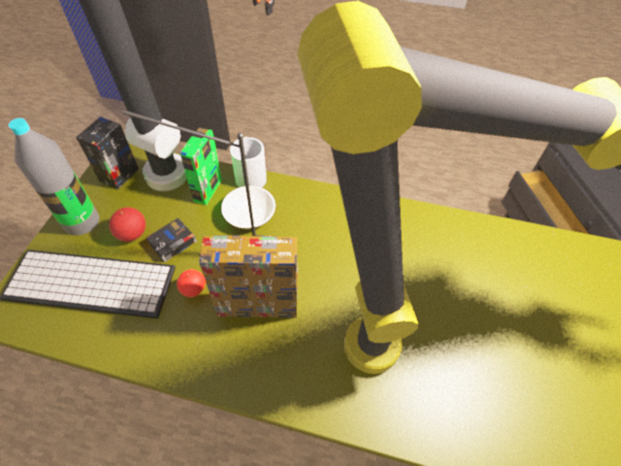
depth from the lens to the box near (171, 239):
40.6 in.
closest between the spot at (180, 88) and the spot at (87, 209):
The spot at (87, 209).
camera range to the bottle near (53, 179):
36.2 in.
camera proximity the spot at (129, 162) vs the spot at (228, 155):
The spot at (129, 162).
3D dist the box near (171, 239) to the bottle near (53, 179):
10.8 in.
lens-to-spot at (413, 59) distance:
14.9 in.
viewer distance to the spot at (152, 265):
39.4 in.
